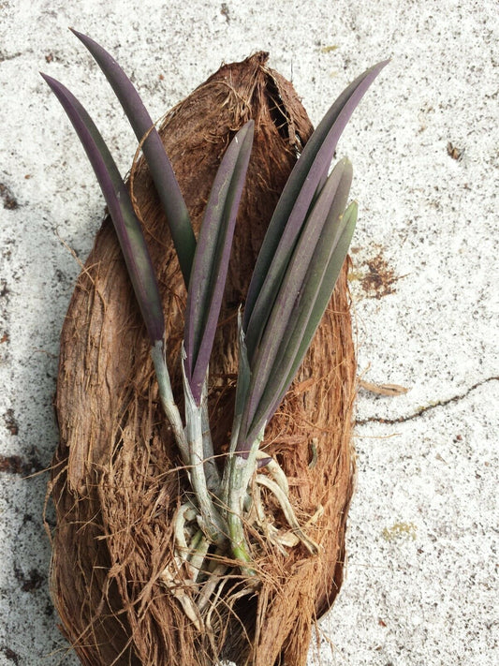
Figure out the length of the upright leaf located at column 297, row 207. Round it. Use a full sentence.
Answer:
Judging from the image, the upright leaf located at column 297, row 207 is about 14 centimeters long.
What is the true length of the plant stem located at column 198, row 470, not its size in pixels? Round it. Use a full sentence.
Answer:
Physically, the plant stem located at column 198, row 470 is about 8 centimeters in length.
